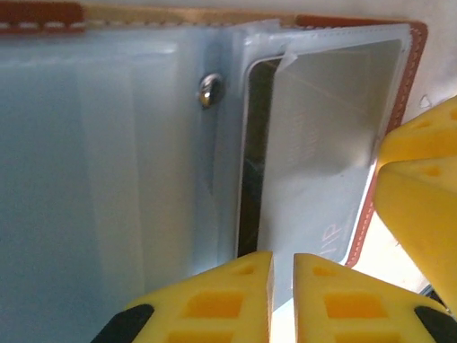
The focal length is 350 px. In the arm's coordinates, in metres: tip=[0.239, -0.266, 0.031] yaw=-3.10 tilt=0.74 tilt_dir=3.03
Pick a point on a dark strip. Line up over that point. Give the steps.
Dark strip: at (252, 155)
Going straight down, the gripper lands at: (264, 250)
Gap right in the image ≈ -0.003 m
Gap up in the image ≈ 0.033 m
Image right, in the arm's axes = (cos(yaw), sin(yaw)) = (cos(-3.10), sin(-3.10)) = (-0.999, -0.042)
Image up, in the arm's axes = (-sin(yaw), cos(yaw)) = (0.042, -0.999)
Move = gap right · image right + gap up · image up = -0.003 · (-0.999, -0.042) + 0.033 · (0.042, -0.999) = (0.004, -0.033) m
Goal = tip + move = (0.239, -0.266) + (0.004, -0.033) = (0.243, -0.299) m
Length of the move = √(0.004² + (-0.033)²) = 0.033 m
Already lined up (within 0.02 m)? 0.033 ≥ 0.02, so no
